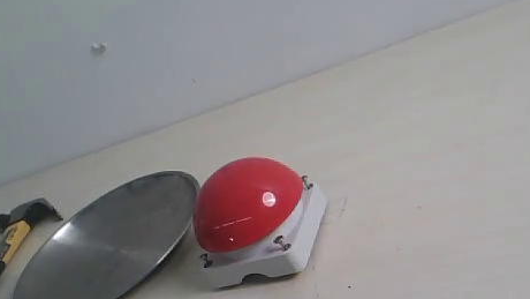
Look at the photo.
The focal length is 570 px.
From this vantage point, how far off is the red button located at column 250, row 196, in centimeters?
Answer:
40.9
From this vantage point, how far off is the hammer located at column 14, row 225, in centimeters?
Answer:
70.2
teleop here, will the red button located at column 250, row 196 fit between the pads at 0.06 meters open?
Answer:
No.
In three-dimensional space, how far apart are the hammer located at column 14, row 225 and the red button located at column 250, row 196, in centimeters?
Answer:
44.5
